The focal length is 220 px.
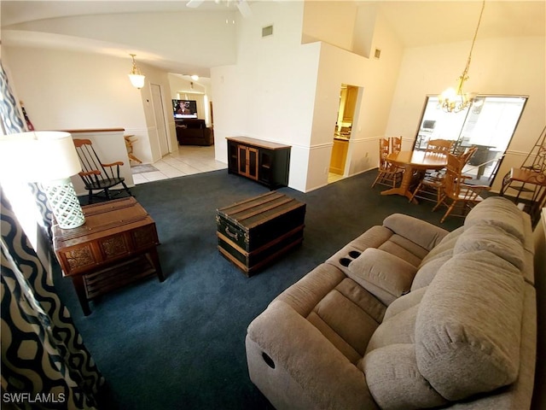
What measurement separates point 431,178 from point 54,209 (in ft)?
18.8

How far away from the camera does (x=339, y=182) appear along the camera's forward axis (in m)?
5.11

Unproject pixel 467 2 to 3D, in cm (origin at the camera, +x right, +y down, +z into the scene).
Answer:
(321, -335, 371)

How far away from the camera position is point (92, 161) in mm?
3717

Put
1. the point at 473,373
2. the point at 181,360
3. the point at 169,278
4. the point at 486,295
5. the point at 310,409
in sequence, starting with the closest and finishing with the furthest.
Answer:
1. the point at 473,373
2. the point at 486,295
3. the point at 310,409
4. the point at 181,360
5. the point at 169,278

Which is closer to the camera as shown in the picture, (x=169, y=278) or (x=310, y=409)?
(x=310, y=409)

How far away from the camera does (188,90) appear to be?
1105 cm

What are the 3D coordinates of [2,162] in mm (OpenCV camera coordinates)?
(-1697, -265, 1405)

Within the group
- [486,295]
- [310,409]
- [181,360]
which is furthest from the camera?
[181,360]

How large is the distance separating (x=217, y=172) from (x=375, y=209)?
3568 millimetres

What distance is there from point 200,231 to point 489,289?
280cm

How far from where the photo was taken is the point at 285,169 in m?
4.50

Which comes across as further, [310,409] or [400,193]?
[400,193]

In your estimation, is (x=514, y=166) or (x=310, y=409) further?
(x=514, y=166)

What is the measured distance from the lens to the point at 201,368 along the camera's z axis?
1.47 meters

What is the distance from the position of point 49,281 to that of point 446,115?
7.44 m

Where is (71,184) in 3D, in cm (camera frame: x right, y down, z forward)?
(-158, -16, 175)

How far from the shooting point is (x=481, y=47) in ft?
14.9

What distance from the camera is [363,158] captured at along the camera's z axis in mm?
5730

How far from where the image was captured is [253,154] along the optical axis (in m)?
4.53

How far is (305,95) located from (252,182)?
1977mm

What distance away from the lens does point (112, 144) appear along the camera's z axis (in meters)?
3.82

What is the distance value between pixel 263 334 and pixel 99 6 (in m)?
4.62
